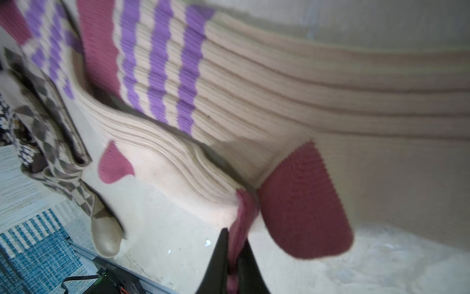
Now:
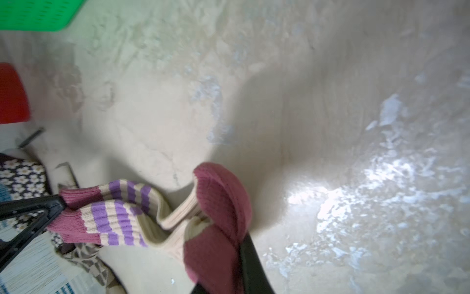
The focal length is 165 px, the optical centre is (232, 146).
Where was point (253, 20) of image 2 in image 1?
out of view
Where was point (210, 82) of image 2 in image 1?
out of view
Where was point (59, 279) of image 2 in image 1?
[39, 203]
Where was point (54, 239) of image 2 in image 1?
[21, 155]
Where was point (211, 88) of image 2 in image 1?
out of view
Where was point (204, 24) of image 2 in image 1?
out of view
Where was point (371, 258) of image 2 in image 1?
out of view
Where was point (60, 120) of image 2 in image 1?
out of view
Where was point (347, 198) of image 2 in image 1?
out of view
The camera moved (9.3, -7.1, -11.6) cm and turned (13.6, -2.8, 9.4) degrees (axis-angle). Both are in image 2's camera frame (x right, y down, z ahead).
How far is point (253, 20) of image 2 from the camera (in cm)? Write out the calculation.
Same point in image 1: out of view, so can't triangulate
Depth ≈ 11.6 cm
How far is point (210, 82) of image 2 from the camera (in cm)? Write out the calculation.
Same point in image 1: out of view, so can't triangulate
Depth ≈ 14.2 cm
